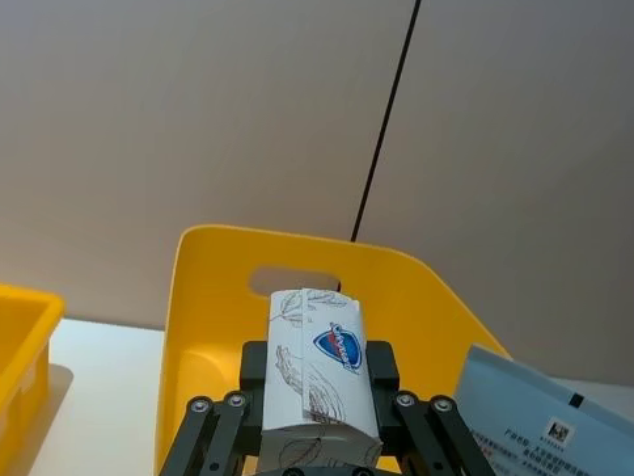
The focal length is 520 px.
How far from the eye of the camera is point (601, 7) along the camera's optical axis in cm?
40.1

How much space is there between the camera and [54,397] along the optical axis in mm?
352

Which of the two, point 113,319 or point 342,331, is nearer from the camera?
point 342,331

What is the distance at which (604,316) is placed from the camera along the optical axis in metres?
0.52

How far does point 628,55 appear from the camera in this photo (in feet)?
1.37

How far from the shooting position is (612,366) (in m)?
0.55

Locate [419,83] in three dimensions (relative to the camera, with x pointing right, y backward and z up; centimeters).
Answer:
(7.8, -40.6, 11.9)

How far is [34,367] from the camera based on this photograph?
31.1 cm

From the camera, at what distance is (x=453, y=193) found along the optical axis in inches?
17.60

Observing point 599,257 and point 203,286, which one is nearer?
point 203,286

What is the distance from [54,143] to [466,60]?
321 millimetres

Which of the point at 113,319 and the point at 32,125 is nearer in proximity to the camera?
the point at 32,125

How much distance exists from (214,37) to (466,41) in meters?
0.19

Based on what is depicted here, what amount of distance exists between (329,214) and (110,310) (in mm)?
212

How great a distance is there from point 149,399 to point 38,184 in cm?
19.0

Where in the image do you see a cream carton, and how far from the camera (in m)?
[317, 367], 0.155 m

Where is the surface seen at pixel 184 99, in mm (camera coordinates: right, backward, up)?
(-100, -385, 104)

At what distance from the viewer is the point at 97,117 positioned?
38.0 cm
